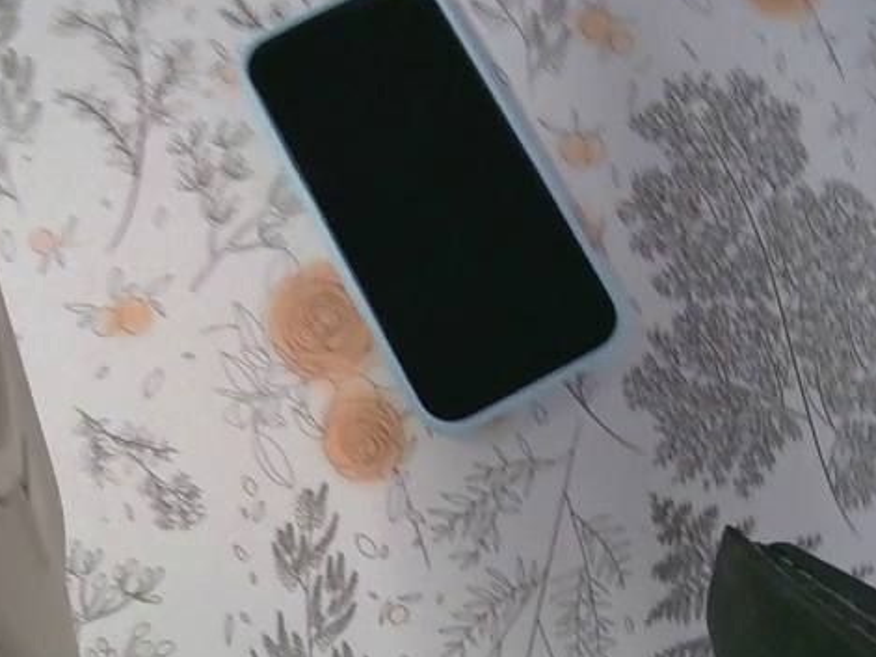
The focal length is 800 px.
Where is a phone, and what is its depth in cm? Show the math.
Pixel: (477, 274)
Endpoints: (325, 4), (540, 389)
Size in the image = √((540 − 325)² + (389 − 4)²) = 441 px
Physical size ≈ 14.9 cm
Depth = focal length × physical size ÷ size in the image = 800 × 14.9 ÷ 441 = 27.0 cm
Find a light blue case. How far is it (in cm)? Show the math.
Pixel: (519, 399)
Endpoints: (320, 2), (543, 393)
Size in the image = √((543 − 320)² + (393 − 2)²) = 450 px
Physical size ≈ 15.2 cm
Depth = focal length × physical size ÷ size in the image = 800 × 15.2 ÷ 450 = 27.0 cm
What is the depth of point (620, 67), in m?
0.280
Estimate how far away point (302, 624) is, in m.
0.253
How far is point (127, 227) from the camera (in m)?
0.277
